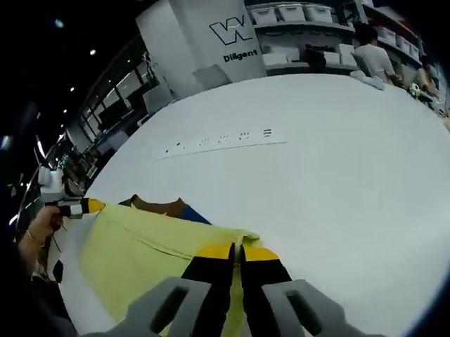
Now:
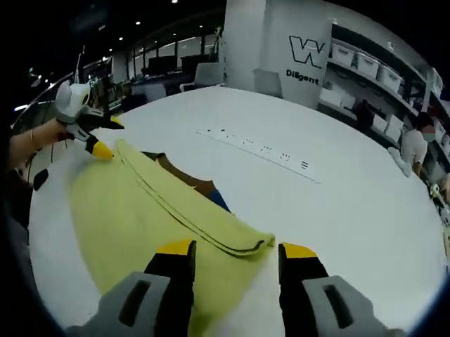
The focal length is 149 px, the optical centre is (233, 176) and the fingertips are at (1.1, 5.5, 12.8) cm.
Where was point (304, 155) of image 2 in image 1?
[263, 124]
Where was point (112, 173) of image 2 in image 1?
[104, 236]
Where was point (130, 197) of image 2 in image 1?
[123, 249]
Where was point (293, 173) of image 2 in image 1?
[258, 147]
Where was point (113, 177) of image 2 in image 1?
[106, 238]
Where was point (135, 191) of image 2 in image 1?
[125, 242]
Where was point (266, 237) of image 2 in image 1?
[239, 236]
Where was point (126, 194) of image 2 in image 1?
[120, 248]
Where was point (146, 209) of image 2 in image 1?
[137, 253]
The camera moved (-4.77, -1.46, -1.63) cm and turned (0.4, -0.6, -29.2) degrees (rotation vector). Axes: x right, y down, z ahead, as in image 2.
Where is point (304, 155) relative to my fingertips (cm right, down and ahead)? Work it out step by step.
In image 1: (263, 124)
Lens distortion: too large to triangulate
Depth by eye ≈ 30.0 cm
Right of the camera ≈ 15.6 cm
Down from the camera ≈ -4.6 cm
Offset = (right, down, depth) - fingertips = (15.6, -4.6, 30.0) - (1.1, 5.5, 12.8) = (14.5, -10.1, 17.2) cm
If I closed now, would that point be between the fingertips? no
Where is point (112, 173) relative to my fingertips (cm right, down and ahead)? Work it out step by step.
In image 1: (104, 236)
Lens distortion: too large to triangulate
Depth by eye ≈ 20.7 cm
Right of the camera ≈ -22.4 cm
Down from the camera ≈ -0.6 cm
Offset = (right, down, depth) - fingertips = (-22.4, -0.6, 20.7) - (1.1, 5.5, 12.8) = (-23.5, -6.1, 7.9) cm
If I closed now, would that point be between the fingertips? no
